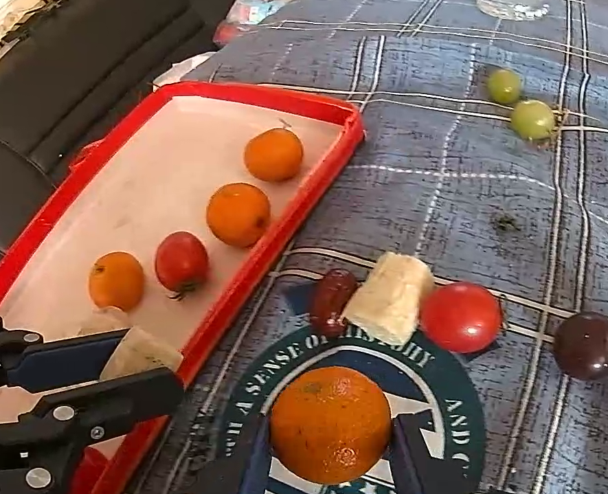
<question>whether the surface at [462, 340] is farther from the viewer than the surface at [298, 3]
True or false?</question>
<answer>False.</answer>
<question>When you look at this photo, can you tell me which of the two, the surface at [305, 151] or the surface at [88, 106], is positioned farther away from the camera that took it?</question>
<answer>surface at [88, 106]</answer>
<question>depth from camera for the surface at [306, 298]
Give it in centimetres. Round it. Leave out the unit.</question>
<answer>21</answer>
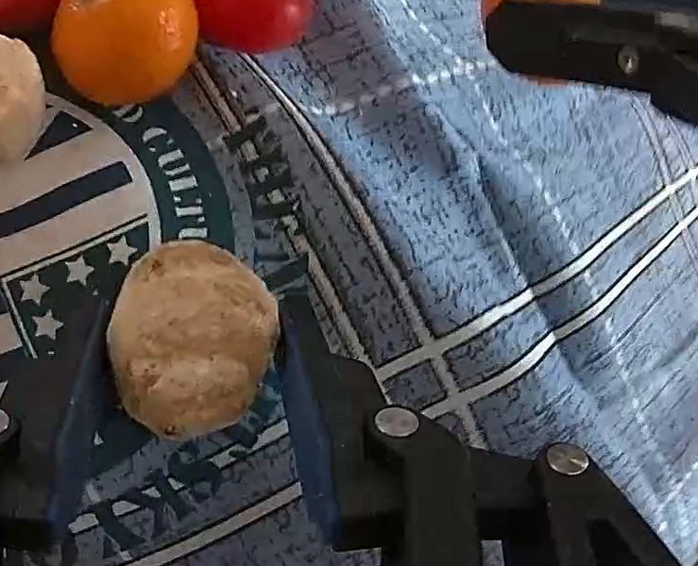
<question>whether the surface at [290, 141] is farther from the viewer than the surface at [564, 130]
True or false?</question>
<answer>False.</answer>
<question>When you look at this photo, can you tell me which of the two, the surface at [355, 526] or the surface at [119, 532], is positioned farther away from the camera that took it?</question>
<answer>surface at [119, 532]</answer>
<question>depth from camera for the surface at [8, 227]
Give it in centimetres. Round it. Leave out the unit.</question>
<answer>12</answer>
